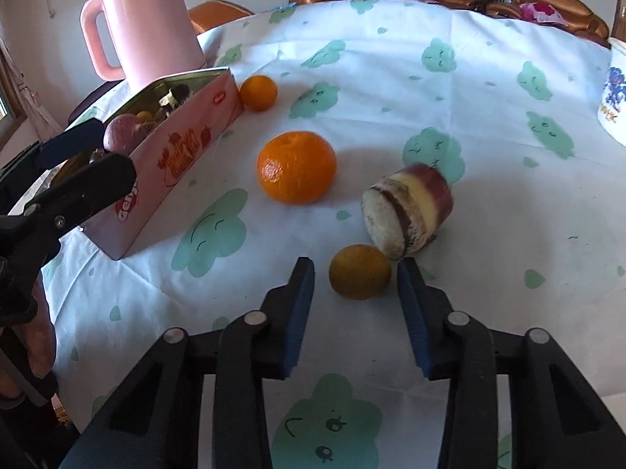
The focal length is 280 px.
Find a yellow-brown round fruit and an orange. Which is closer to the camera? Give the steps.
Yellow-brown round fruit: at (359, 268), depth ≈ 11.3 cm
Orange: at (296, 166), depth ≈ 14.7 cm
Depths: 11.3 < 14.7
Answer: yellow-brown round fruit
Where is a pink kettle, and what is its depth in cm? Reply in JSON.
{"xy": [147, 23], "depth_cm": 25.5}
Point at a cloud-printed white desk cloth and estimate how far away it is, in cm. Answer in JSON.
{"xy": [570, 234], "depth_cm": 13.1}
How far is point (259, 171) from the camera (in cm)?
15.6
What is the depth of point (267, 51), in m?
0.36
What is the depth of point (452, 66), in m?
0.29
